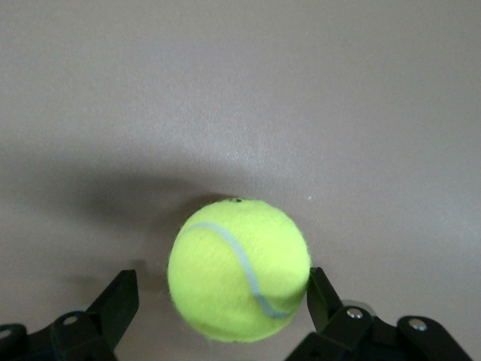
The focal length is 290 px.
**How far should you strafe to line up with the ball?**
right 9 mm

